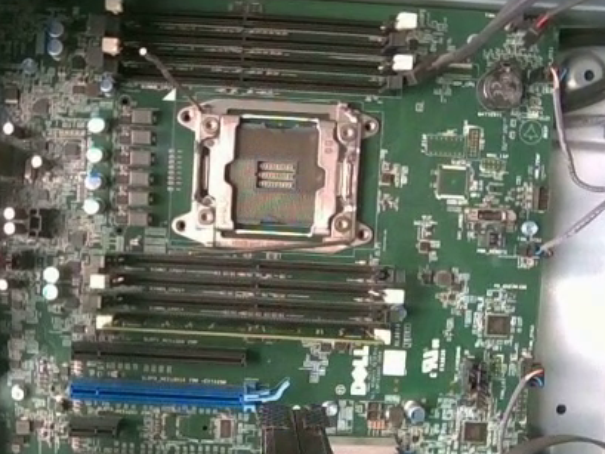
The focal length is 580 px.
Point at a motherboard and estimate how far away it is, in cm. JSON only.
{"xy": [246, 219], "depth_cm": 30.4}
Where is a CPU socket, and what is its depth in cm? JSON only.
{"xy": [275, 175], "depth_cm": 30.3}
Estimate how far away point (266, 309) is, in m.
0.307
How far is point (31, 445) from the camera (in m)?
0.313
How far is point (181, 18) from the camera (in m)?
0.299
